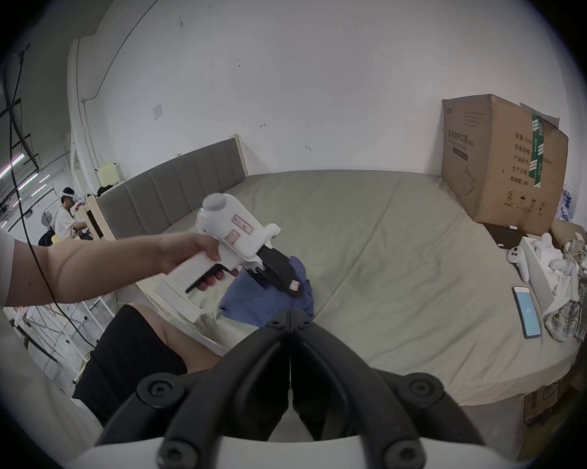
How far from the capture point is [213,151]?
3.895 feet

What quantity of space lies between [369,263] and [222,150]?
4.259ft

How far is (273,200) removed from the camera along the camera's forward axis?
3.071 ft

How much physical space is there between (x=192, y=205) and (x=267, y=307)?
1019mm

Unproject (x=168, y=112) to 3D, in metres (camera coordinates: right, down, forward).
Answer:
(-1.379, -1.362, 1.478)

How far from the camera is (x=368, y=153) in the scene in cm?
111.5

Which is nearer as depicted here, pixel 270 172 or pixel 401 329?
pixel 401 329

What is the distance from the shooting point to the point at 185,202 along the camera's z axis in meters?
1.04

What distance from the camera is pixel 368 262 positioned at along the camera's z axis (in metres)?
0.47

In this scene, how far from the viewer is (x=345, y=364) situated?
5.7 centimetres

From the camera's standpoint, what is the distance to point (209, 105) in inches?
51.37

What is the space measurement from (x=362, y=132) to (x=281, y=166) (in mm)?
677

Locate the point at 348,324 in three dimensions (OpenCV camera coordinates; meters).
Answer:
(0.111, 0.181, 0.343)

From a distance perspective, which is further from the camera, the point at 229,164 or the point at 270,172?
the point at 270,172

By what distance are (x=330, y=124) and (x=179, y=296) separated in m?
1.27

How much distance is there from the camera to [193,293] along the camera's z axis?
48.5cm

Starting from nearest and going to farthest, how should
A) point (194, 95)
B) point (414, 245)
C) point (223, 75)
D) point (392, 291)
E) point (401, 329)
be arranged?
point (401, 329) < point (392, 291) < point (414, 245) < point (223, 75) < point (194, 95)

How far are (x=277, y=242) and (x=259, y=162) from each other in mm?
1091

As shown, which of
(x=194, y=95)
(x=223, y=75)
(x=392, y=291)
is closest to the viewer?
(x=392, y=291)

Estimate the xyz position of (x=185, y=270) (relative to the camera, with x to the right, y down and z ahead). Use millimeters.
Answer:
(-164, 54, 251)

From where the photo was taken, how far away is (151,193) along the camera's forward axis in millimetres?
824

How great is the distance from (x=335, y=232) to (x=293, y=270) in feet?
1.06

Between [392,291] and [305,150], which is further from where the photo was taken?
[305,150]
